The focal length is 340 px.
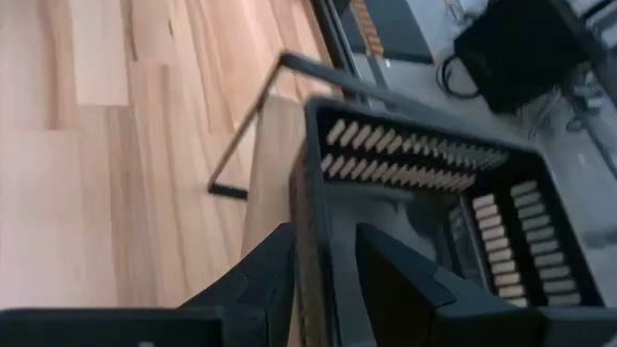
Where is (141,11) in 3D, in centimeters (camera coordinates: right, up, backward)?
(-17.8, 17.3, -36.2)

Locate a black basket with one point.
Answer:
(427, 192)

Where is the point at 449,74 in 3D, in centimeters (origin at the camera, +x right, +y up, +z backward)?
(85.4, 60.1, -212.7)

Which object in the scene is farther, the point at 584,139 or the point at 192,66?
the point at 584,139

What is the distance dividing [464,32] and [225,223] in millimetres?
2375

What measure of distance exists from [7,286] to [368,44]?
6.377ft

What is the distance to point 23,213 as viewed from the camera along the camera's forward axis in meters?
0.244

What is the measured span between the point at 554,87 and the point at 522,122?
36.0cm

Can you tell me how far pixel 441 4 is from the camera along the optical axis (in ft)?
8.351

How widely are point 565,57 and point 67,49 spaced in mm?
2186

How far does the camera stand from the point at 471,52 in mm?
2197

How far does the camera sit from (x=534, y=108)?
7.660 ft

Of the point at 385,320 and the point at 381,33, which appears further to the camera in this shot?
the point at 381,33

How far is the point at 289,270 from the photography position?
82 mm

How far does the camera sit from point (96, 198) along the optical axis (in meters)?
0.270

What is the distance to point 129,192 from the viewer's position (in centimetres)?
28.3

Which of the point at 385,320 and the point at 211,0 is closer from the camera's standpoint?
the point at 385,320

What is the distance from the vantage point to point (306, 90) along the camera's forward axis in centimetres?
42.0
